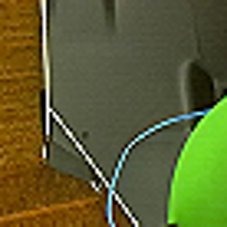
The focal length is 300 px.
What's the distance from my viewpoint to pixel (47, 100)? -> 405 millimeters
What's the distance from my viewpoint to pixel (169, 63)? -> 431 millimeters
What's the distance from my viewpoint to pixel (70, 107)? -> 404 millimeters
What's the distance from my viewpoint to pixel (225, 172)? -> 106 millimeters
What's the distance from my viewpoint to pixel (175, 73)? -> 428 millimeters
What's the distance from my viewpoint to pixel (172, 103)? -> 418 millimeters
